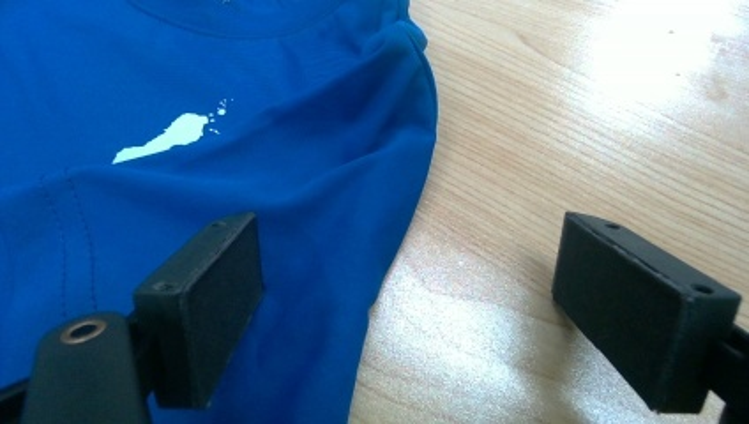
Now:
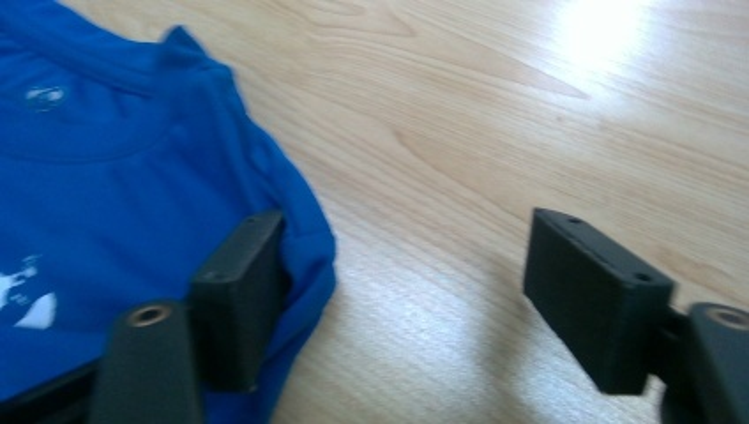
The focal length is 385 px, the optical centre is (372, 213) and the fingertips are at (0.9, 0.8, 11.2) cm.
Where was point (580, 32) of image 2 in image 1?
out of view
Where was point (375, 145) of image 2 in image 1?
[502, 44]
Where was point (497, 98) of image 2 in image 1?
[606, 14]
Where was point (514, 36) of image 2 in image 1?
out of view
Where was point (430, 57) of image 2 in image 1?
out of view
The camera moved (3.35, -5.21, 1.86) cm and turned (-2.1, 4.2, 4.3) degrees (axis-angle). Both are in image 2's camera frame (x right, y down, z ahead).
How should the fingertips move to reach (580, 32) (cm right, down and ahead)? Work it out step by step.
Match in image 1: out of view, so can't triangulate
Depth ≈ 15.9 cm
Right of the camera = (x − centre x) × depth ÷ focal length = (580 − 372) × 15.9 ÷ 385 = 8.6 cm
Down from the camera = (y − centre y) × depth ÷ focal length = (32 − 213) × 15.9 ÷ 385 = -7.5 cm
From the fingertips = (right, down, depth) − fingertips = (8.6, -7.5, 15.9) − (0.9, 0.8, 11.2) = (7.7, -8.3, 4.7) cm
Between the fingers? no
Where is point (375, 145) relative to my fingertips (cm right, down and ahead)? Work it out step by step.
Match in image 1: (502, 44)
Lens distortion: small
Without the rotation = (502, 44) rotated by (2.1, -4.2, -4.3) degrees = (460, 22)
Disparity in y = 22 − 145 = -123 px
Pixels from centre = 22 − 213 = -191 px
Depth = (focal length × move down − pixels from centre × move ahead) ÷ disparity = (385 × (-5.21) − (-191) × 1.86) ÷ (-123) = (-2005.85 − (-355.26)) ÷ (-123) = -1650.59 ÷ (-123) = 13.4 cm
Right of the camera = (x − centre x) × depth ÷ focal length = (375 − 372) × 13.4 ÷ 385 = 0.1 cm
Down from the camera = (y − centre y) × depth ÷ focal length = (145 − 213) × 13.4 ÷ 385 = -2.4 cm
From the fingertips = (right, down, depth) − fingertips = (0.1, -2.4, 13.4) − (0.9, 0.8, 11.2) = (-0.8, -3.2, 2.2) cm
Between the fingers? no
